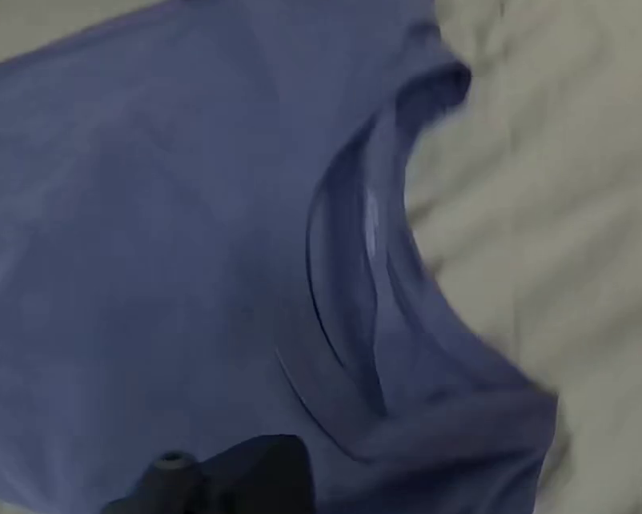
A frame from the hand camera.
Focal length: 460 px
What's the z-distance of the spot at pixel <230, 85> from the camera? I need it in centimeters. approximately 26.1 centimeters
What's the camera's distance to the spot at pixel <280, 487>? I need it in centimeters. approximately 9.8 centimeters
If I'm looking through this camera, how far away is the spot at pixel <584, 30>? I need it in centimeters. approximately 23.1 centimeters
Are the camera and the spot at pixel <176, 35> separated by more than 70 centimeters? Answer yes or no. no
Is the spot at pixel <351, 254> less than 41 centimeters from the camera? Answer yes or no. yes
